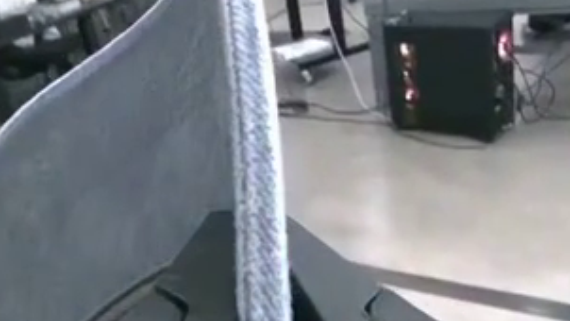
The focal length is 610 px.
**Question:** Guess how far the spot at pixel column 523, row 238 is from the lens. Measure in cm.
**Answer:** 202.8 centimeters from the camera.

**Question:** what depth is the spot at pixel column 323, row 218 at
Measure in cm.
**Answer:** Close to 227.9 centimeters.

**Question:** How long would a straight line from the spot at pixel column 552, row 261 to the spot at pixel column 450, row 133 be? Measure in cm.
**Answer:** Estimated: 93.4 centimeters.

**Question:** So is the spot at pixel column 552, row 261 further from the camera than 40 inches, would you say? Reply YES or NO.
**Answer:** YES

